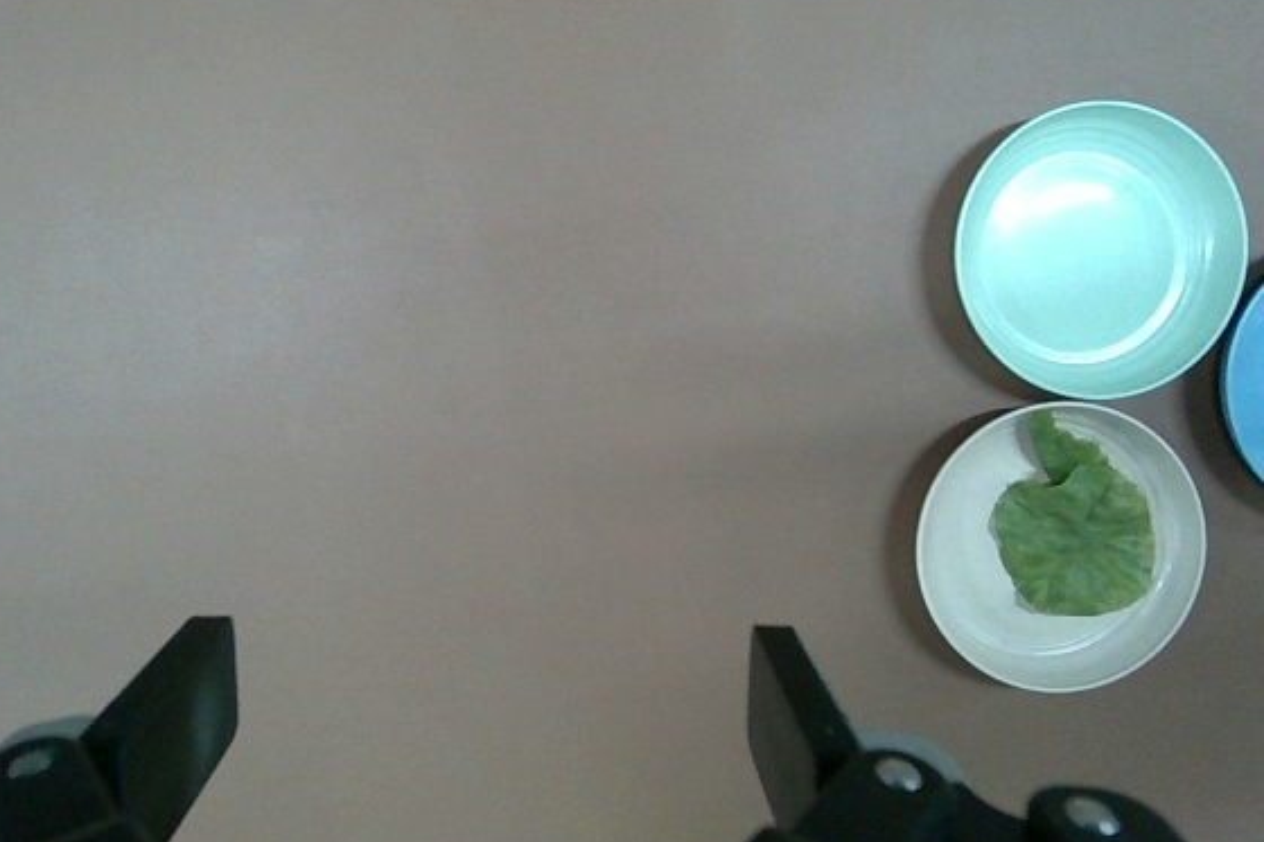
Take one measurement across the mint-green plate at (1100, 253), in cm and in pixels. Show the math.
True size ≈ 19.8 cm
Edge pixels: (1101, 102), (1101, 398)
Apparent size = 398 - 102 = 296 px
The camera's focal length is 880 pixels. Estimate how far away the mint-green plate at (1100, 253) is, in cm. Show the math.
Distance from the camera = focal length × true size / apparent size = 880 × 19.8 / 296 = 58.9 cm
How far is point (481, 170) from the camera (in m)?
0.59
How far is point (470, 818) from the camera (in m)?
0.60
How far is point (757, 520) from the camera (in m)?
0.60
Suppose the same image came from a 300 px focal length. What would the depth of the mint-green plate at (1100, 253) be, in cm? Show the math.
Distance from the camera = focal length × true size / apparent size = 300 × 19.8 / 296 = 20.1 cm
